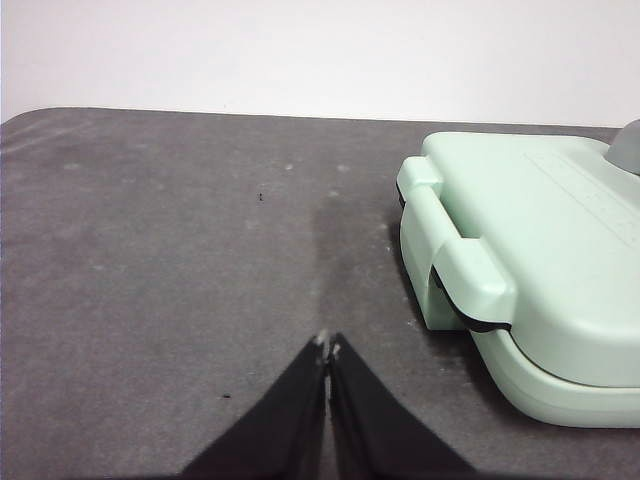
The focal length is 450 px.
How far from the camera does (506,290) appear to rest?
220 mm

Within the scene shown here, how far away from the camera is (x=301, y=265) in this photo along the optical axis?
1.183ft

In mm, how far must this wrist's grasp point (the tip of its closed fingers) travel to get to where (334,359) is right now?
18

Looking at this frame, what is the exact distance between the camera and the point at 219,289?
1.077 feet

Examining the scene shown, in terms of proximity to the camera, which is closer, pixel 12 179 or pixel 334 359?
pixel 334 359

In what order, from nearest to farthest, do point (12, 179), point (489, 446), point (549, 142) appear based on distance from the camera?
1. point (489, 446)
2. point (549, 142)
3. point (12, 179)

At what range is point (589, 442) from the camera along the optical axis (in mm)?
240

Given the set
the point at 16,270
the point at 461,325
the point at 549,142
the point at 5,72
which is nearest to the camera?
the point at 461,325

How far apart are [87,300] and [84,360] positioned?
0.057m

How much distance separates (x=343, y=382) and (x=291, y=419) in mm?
16

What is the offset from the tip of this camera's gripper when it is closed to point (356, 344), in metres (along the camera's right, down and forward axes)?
(0.018, 0.037, 0.168)

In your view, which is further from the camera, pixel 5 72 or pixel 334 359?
pixel 5 72

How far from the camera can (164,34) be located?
2.039 feet

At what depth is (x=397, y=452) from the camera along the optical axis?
0.070m

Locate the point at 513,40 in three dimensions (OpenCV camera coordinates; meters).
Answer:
(0.271, -0.292, 0.666)

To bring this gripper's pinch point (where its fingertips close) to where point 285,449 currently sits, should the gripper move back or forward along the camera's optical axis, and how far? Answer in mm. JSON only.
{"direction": "back", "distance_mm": 51}

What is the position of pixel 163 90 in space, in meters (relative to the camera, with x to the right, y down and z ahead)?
(-0.237, -0.217, 0.659)

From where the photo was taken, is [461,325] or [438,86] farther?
[438,86]

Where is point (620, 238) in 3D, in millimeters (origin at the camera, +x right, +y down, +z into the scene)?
(160, -1, 249)

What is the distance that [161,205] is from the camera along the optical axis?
430 millimetres

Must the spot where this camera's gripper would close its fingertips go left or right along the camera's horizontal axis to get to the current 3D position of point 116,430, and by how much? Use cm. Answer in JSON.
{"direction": "left", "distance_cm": 10.7}

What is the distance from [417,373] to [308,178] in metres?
0.283

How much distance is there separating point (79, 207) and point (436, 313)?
33.0 centimetres

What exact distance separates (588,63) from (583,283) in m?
0.623

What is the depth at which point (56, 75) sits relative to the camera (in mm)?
636

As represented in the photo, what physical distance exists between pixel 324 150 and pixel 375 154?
0.213 feet

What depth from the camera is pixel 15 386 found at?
248 millimetres
